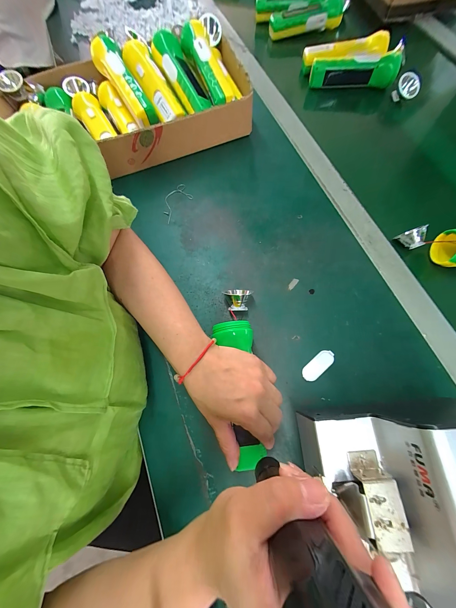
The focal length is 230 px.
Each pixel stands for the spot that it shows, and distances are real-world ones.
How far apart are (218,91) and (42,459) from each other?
548 mm

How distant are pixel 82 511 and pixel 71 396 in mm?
101

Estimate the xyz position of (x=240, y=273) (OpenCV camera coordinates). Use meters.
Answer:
(0.020, -0.048, 0.361)

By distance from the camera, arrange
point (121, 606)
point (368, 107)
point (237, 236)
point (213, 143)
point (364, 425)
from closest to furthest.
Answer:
point (121, 606) < point (364, 425) < point (237, 236) < point (213, 143) < point (368, 107)

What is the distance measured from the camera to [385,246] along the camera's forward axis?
1.216ft

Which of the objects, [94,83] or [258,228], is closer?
[258,228]

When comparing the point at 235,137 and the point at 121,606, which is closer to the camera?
the point at 121,606

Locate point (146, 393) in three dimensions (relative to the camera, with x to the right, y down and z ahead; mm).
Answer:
(-98, 108, 276)

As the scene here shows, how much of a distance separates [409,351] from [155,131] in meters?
0.514

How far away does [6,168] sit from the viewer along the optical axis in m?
0.153

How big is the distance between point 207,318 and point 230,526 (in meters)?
0.239

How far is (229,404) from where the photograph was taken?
222 millimetres

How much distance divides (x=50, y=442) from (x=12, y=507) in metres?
0.042

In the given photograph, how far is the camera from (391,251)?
36.9 centimetres

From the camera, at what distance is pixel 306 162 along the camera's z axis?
1.414ft

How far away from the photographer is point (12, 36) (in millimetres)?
707

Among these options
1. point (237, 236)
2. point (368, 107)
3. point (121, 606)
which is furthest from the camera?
point (368, 107)

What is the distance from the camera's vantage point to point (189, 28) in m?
0.447

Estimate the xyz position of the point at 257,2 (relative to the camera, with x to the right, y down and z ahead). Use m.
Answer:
(0.097, -0.982, 0.749)

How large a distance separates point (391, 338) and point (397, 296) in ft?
0.228

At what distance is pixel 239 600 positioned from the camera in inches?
4.68

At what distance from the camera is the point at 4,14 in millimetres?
675

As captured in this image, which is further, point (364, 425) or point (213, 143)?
point (213, 143)
